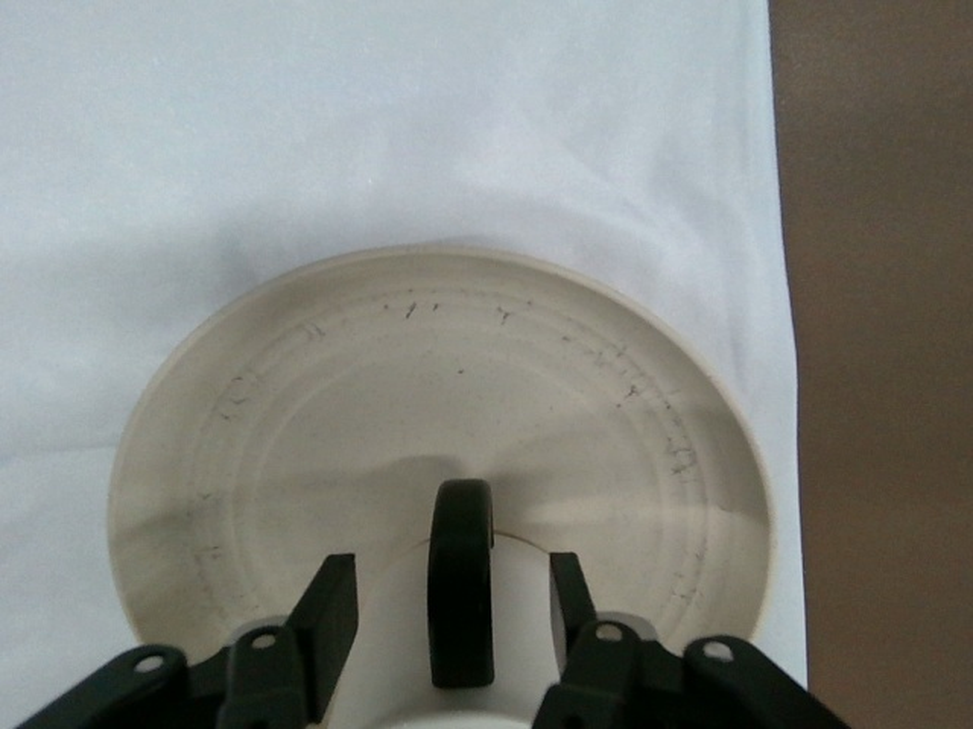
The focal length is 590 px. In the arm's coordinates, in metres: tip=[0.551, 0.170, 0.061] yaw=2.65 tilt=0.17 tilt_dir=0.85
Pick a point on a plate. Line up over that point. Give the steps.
Plate: at (298, 433)
Spot straight below the gripper: (451, 580)
Error right in the image: about -0.061 m
Error up in the image: about 0.020 m
Image right, in the arm's axes = (cos(yaw), sin(yaw)) = (cos(2.65), sin(2.65)) = (-0.882, 0.472)
Image up, in the arm's axes = (-sin(yaw), cos(yaw)) = (-0.472, -0.882)
Move = error right * image right + error up * image up = -0.061 * (-0.882, 0.472) + 0.020 * (-0.472, -0.882) = (0.044, -0.046) m
Target = tip + move = (0.551, 0.170) + (0.044, -0.046) = (0.595, 0.124) m
Distance to move = sqrt(0.044^2 + (-0.046)^2) = 0.064 m
Already lined up (within 0.02 m)? 0.064 >= 0.02, so no
